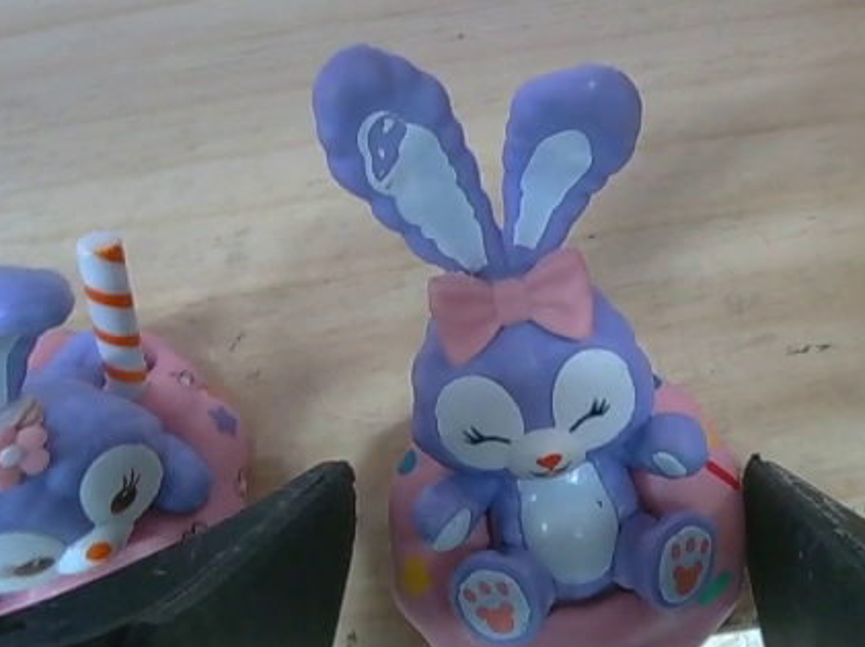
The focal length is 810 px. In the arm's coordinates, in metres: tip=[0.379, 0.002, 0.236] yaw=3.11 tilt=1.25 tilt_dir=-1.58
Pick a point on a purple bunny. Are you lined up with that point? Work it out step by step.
Purple bunny: pixel (35, 471)
Where the gripper would land, going straight down: (545, 479)
Offset right in the image ~ -0.064 m
Offset up in the image ~ -0.010 m
Image right, in the arm's axes = (cos(yaw), sin(yaw)) = (cos(3.11), sin(3.11)) = (-1.000, 0.032)
Image up, in the arm's axes = (-sin(yaw), cos(yaw)) = (-0.032, -1.000)
Move = offset right * image right + offset up * image up = -0.064 * (-1.000, 0.032) + (-0.010) * (-0.032, -1.000) = (0.064, 0.008) m
Goal = tip + move = (0.379, 0.002) + (0.064, 0.008) = (0.443, 0.010) m
Length of the move = sqrt(0.064**2 + 0.008**2) = 0.064 m
Lined up (within 0.02 m)? 0.064 >= 0.02, so no
